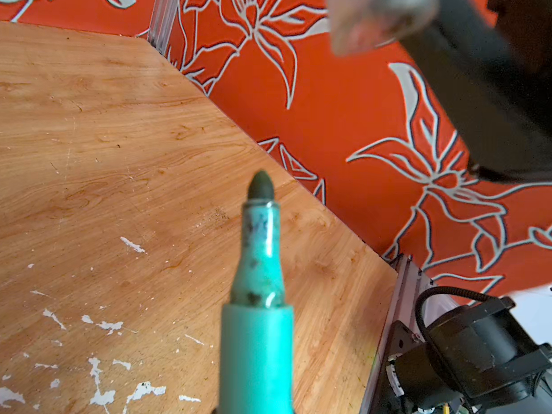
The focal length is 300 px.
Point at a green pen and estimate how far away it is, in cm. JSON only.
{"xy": [254, 405], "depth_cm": 5.4}
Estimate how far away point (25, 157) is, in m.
0.325
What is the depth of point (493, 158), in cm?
7.9
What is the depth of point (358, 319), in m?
0.427
